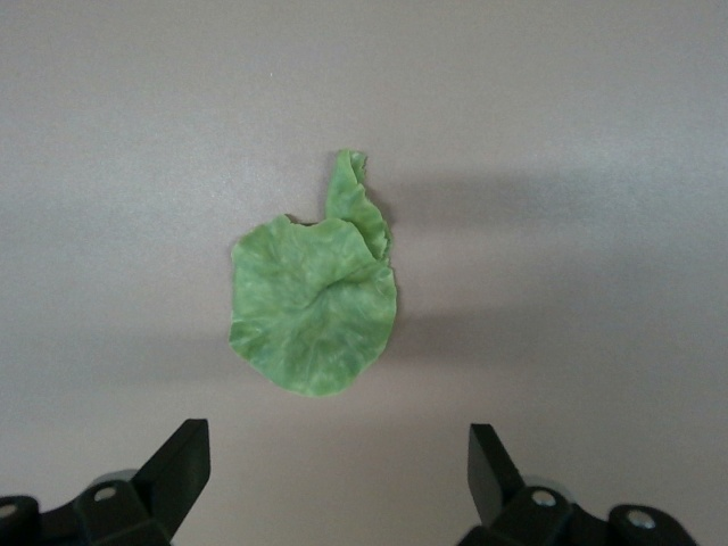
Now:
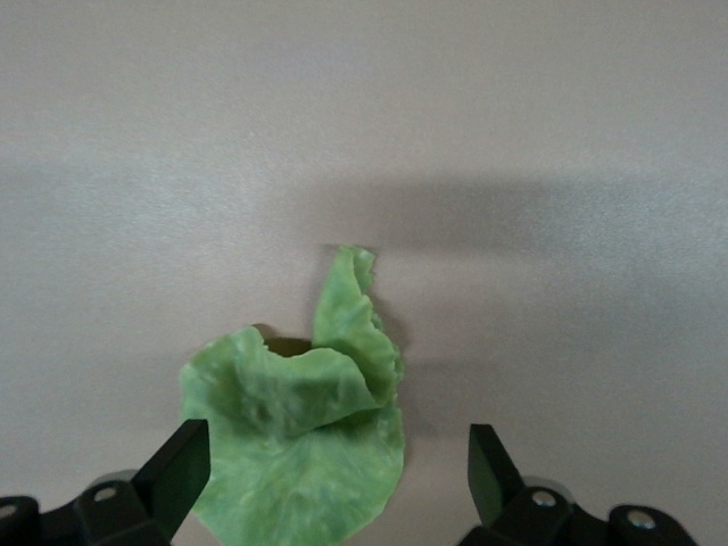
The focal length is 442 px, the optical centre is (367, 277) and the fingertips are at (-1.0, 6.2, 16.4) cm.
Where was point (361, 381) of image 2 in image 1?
[361, 241]
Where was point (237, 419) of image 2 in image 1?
[274, 282]
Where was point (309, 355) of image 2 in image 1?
[323, 224]
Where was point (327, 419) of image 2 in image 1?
[338, 275]
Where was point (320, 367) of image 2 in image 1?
[331, 232]
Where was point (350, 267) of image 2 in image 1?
[348, 162]
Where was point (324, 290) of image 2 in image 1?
[331, 183]
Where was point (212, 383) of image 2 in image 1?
[255, 257]
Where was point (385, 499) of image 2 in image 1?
[385, 339]
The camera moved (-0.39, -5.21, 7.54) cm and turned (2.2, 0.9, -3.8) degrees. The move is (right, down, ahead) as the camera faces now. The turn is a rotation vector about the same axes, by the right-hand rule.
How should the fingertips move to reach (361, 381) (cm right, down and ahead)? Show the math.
In image 1: (361, 241)
Lens distortion: small
Corrected for the turn = (361, 241) rotated by (-2.2, -0.9, 3.8) degrees = (356, 257)
Disparity in y = 257 - 381 = -124 px
Pixels from centre = 257 - 277 = -20 px
Depth = (focal length * move down - pixels from centre * move ahead) / disparity = (442 * (-5.21) - (-20) * 7.54) / (-124) = (-2302.82 - (-150.8)) / (-124) = -2152.02 / (-124) = 17.4 cm
Right of the camera = (x - centre x) * depth / focal length = (361 - 367) * 17.4 / 442 = -0.2 cm
Down from the camera = (y - centre y) * depth / focal length = (381 - 277) * 17.4 / 442 = 4.1 cm
Offset = (right, down, depth) - fingertips = (-0.2, 4.1, 17.4) - (-1.0, 6.2, 16.4) = (0.8, -2.1, 1.0) cm
Between the fingers? no
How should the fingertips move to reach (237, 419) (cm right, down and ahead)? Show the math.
In image 1: (274, 282)
Lens distortion: small
Corrected for the turn = (274, 282) rotated by (-2.2, -0.9, 3.8) degrees = (266, 293)
Disparity in y = 293 - 419 = -126 px
Pixels from centre = 293 - 277 = 16 px
Depth = (focal length * move down - pixels from centre * move ahead) / disparity = (442 * (-5.21) - 16 * 7.54) / (-126) = (-2302.82 - 120.64) / (-126) = -2423.46 / (-126) = 19.2 cm
Right of the camera = (x - centre x) * depth / focal length = (237 - 367) * 19.2 / 442 = -5.6 cm
Down from the camera = (y - centre y) * depth / focal length = (419 - 277) * 19.2 / 442 = 6.2 cm
Offset = (right, down, depth) - fingertips = (-5.6, 6.2, 19.2) - (-1.0, 6.2, 16.4) = (-4.6, 0.0, 2.8) cm
Between the fingers? no
